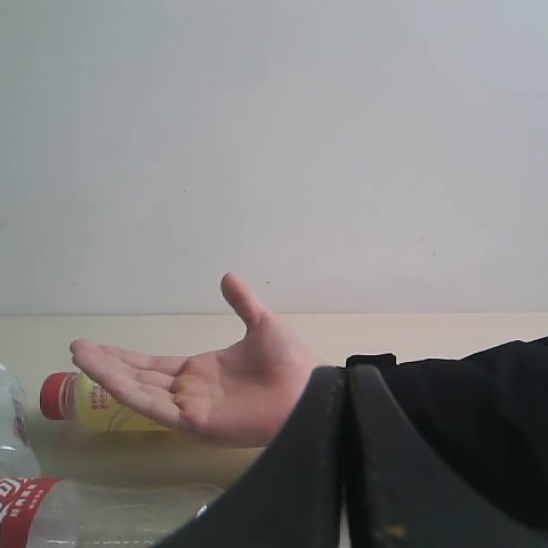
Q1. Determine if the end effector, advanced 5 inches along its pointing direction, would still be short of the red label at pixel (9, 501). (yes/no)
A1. Yes.

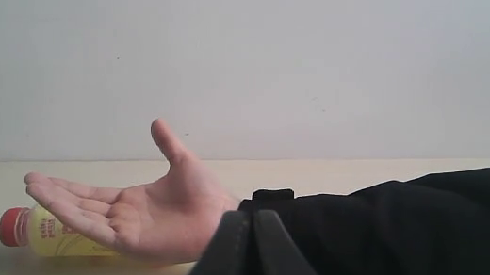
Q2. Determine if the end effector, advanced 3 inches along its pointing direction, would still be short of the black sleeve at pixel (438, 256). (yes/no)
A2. Yes.

